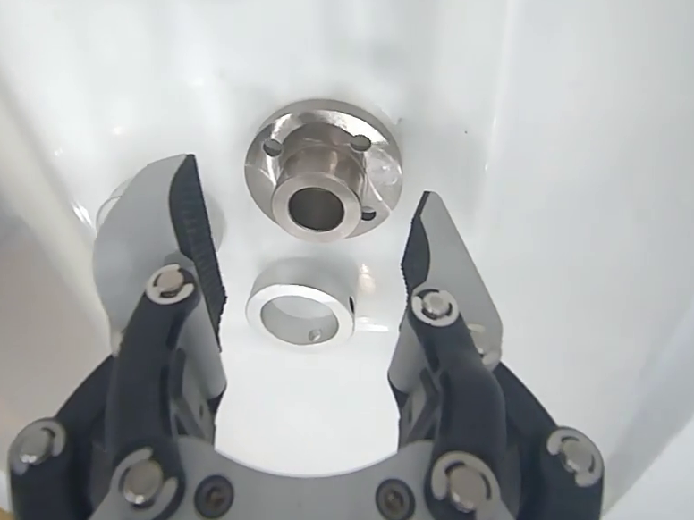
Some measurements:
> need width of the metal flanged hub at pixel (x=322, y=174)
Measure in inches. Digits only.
2.2
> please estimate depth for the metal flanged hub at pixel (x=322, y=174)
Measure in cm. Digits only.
13.3
